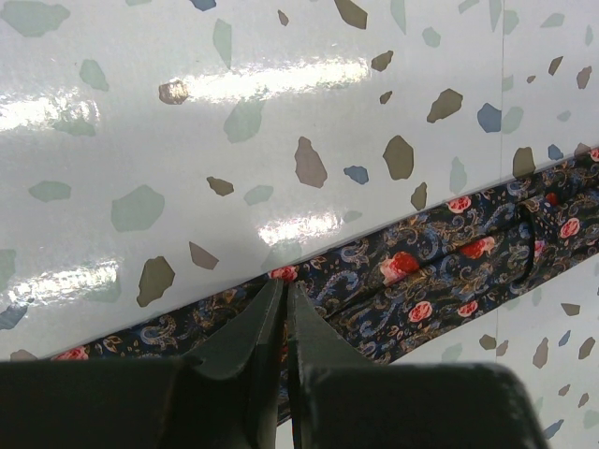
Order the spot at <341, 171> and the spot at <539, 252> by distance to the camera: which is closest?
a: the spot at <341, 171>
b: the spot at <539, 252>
a
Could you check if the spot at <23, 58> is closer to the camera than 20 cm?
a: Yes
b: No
a
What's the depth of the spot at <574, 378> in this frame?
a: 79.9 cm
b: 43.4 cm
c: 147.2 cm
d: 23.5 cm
d
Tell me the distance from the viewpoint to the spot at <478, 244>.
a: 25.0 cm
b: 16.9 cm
b
